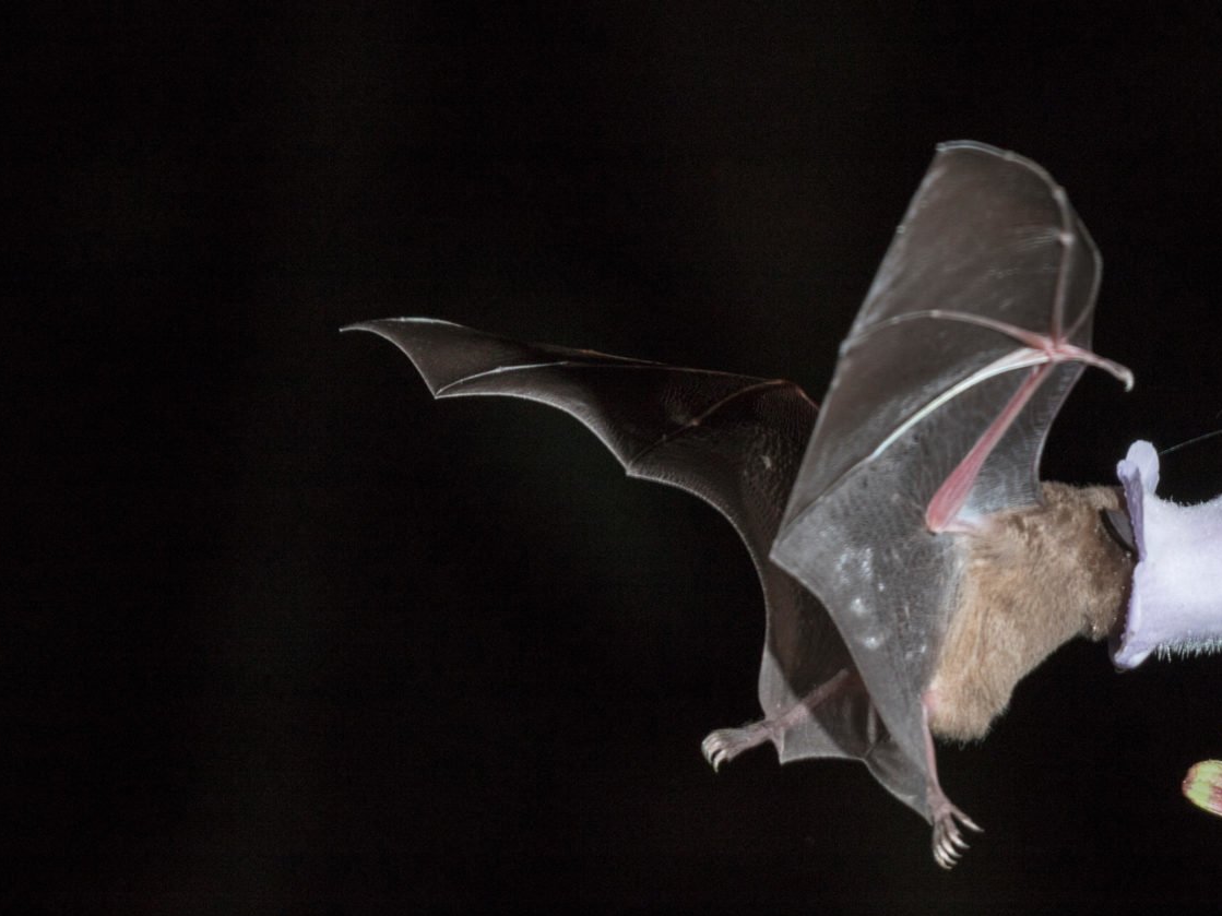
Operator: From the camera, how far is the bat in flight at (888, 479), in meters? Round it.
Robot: 0.41
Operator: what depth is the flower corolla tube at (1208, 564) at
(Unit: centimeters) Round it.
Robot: 37
